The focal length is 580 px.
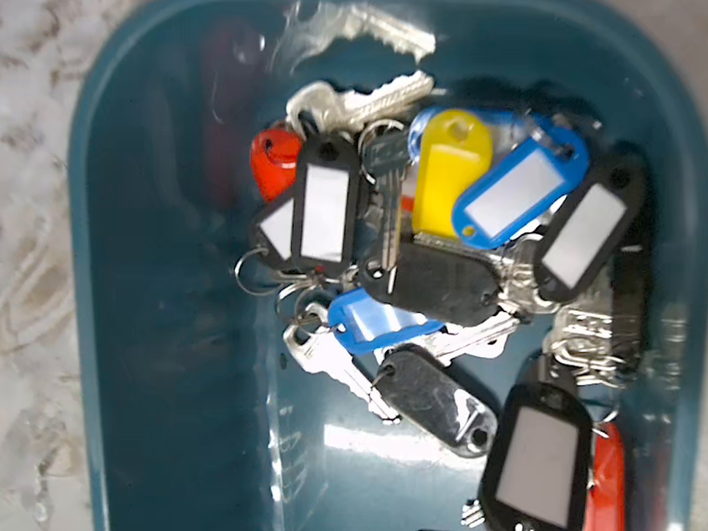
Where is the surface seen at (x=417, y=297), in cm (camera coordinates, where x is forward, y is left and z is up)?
(19.8, -2.3, -1.0)

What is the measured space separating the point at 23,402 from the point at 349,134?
18.9cm

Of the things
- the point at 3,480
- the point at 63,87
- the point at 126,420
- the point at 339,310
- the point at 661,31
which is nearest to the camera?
the point at 661,31

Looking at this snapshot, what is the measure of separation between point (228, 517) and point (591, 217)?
16.9 cm

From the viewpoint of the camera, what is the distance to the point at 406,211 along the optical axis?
0.197 meters

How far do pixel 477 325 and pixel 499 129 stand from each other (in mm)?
61

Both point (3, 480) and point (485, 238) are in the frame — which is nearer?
point (485, 238)

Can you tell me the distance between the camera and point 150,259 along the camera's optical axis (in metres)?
0.195

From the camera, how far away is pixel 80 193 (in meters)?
0.176

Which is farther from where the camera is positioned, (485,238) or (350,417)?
(350,417)

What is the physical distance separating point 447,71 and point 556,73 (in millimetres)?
39

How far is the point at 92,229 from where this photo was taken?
0.587 ft

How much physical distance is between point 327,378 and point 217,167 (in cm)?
8.0

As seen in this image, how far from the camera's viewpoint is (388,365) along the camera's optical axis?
211mm

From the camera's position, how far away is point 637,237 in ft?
0.536

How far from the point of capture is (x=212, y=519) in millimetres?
228

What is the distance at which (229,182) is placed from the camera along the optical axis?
0.721 feet

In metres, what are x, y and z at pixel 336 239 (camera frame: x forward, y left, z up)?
(0.211, 0.004, 0.008)

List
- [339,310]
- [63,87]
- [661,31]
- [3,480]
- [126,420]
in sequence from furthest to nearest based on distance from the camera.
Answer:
1. [3,480]
2. [63,87]
3. [339,310]
4. [126,420]
5. [661,31]

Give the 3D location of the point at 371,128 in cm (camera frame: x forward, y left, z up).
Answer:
(20.2, -0.8, 4.3)

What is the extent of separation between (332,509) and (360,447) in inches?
1.12

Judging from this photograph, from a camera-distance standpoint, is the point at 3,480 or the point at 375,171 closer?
the point at 375,171

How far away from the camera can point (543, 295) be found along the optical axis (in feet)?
0.594
